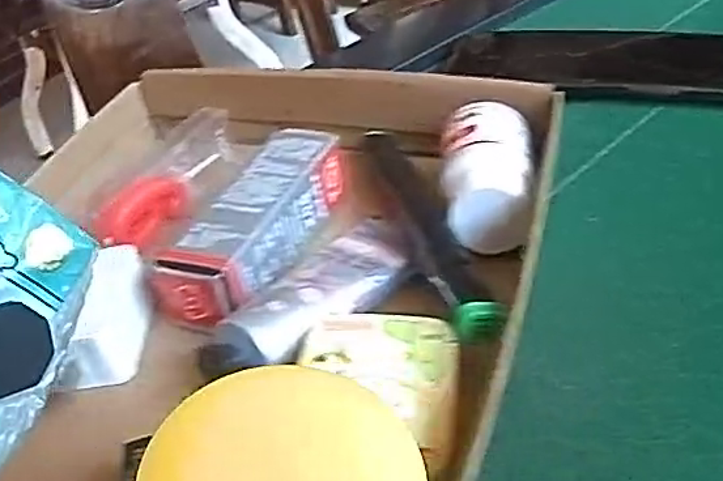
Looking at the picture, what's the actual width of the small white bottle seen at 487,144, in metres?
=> 0.033 m
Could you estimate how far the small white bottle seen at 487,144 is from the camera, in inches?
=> 11.1 in
